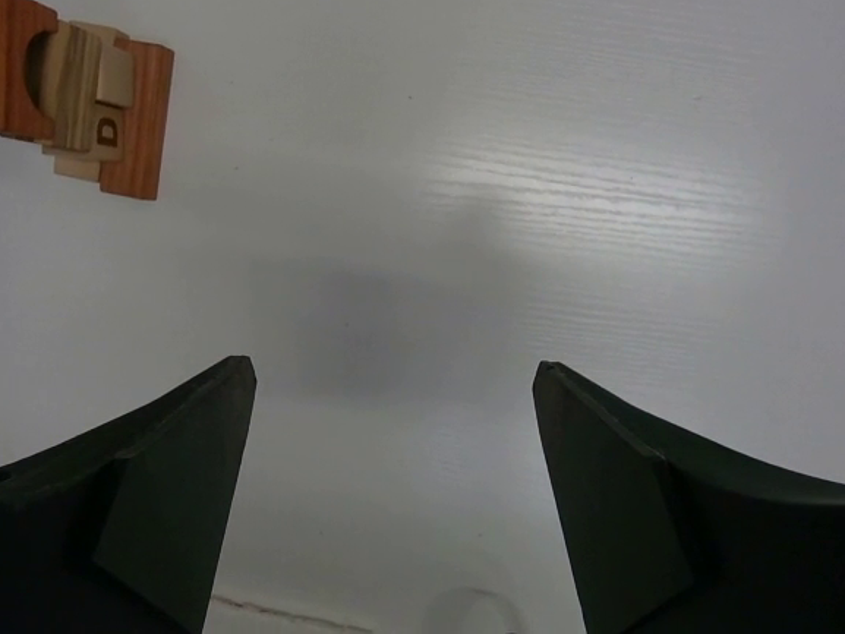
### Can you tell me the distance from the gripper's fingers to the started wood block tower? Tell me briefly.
approx 24.2cm

